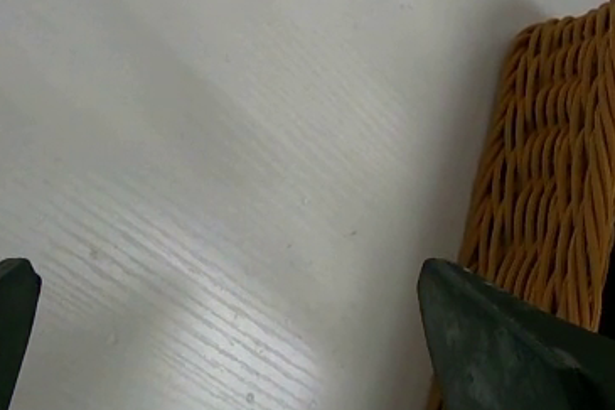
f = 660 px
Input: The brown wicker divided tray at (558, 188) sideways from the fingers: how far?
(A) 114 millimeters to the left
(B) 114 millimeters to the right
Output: B
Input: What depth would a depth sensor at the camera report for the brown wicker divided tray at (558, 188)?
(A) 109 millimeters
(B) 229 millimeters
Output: B
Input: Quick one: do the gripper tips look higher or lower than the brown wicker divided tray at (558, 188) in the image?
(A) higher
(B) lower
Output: B
